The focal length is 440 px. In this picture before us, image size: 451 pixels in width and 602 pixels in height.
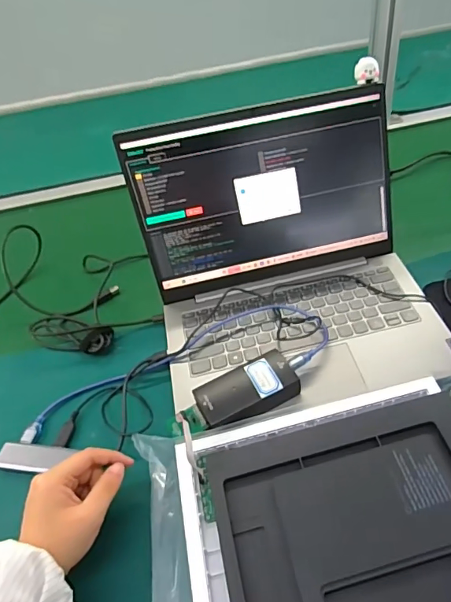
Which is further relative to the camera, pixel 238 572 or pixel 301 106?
pixel 301 106

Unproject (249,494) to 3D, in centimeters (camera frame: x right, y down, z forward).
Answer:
(2.2, 17.5, 37.9)

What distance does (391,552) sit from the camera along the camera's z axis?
0.321m

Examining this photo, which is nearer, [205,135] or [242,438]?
[242,438]

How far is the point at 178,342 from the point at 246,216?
18.3 centimetres

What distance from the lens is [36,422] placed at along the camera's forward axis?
0.503 metres

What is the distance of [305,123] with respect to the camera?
0.550m

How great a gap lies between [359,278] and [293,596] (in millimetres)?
393

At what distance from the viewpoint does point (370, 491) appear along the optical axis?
0.357 metres

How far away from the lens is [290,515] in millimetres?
352

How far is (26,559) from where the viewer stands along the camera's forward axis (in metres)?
0.339

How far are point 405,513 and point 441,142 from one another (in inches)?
29.18

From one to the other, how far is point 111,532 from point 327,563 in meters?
0.195

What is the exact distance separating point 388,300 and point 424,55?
2.952 ft

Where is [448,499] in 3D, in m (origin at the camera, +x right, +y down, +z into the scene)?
(0.188, 0.168, 0.337)

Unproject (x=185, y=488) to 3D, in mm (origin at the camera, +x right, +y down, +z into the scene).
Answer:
(-36, 174, 396)

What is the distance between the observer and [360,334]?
20.02 inches

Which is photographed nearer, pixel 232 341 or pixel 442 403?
pixel 442 403

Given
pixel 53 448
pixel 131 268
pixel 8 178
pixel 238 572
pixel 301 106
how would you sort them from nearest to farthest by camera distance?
1. pixel 238 572
2. pixel 53 448
3. pixel 301 106
4. pixel 131 268
5. pixel 8 178

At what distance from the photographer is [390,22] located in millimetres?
785

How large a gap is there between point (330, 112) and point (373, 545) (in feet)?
1.562

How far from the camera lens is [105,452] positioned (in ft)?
1.338

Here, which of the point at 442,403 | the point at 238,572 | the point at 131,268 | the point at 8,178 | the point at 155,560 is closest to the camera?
the point at 238,572
